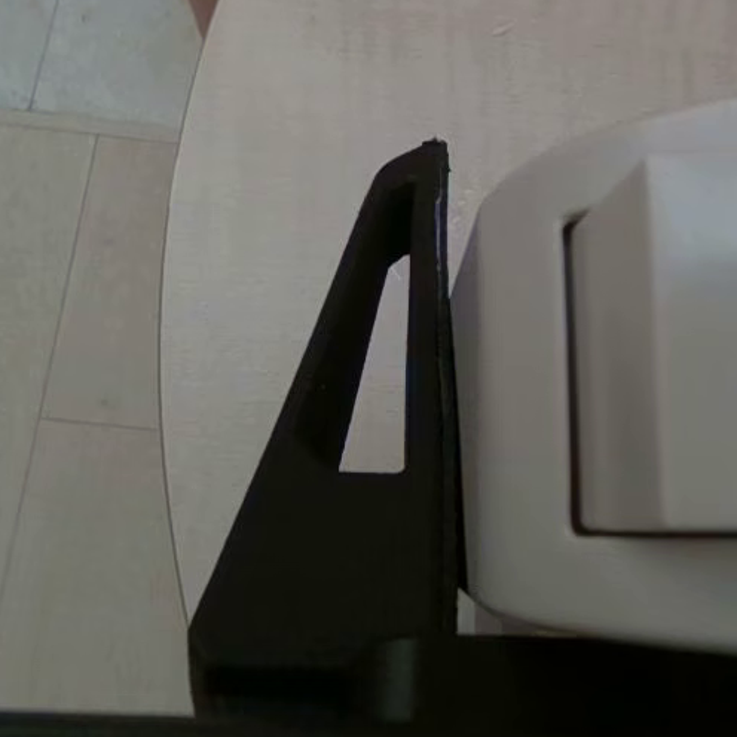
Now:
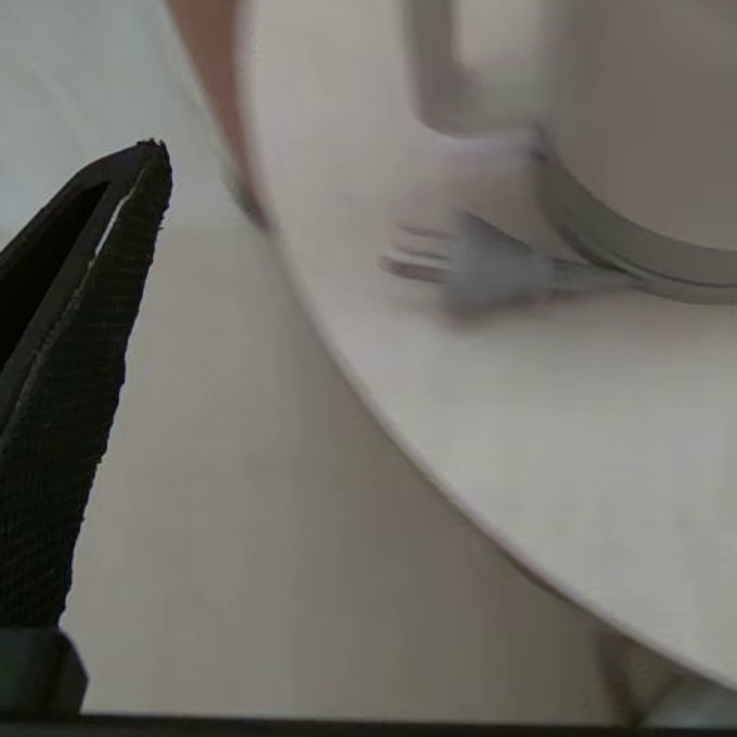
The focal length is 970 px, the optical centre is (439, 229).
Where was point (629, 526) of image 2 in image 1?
out of view
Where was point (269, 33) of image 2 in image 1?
[213, 107]
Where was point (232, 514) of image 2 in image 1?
[133, 469]
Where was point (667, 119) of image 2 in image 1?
out of view
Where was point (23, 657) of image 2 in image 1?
on the gripper
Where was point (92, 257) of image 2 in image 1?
on the gripper
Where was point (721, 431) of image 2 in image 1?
out of view
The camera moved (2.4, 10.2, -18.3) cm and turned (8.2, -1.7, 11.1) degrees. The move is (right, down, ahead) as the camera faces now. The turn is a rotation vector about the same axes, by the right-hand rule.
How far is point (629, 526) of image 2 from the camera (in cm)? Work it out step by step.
In image 1: out of view, so can't triangulate
Depth by eye ≈ 33.1 cm
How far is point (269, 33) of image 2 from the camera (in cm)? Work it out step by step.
In image 1: (213, 107)
Lens distortion: small
With the camera's turn undone = (213, 107) rotated by (-8.2, 1.7, -11.1) degrees = (238, 288)
Disparity in y = 288 - 33 = 255 px
Pixels from centre = 288 - 229 = 59 px
Depth = (focal length * move down - pixels from centre * move ahead) / disparity = (970 * 10.2 - 59 * (-18.3)) / 255 = (9894 - (-1079.7)) / 255 = 10973.7 / 255 = 43.0 cm
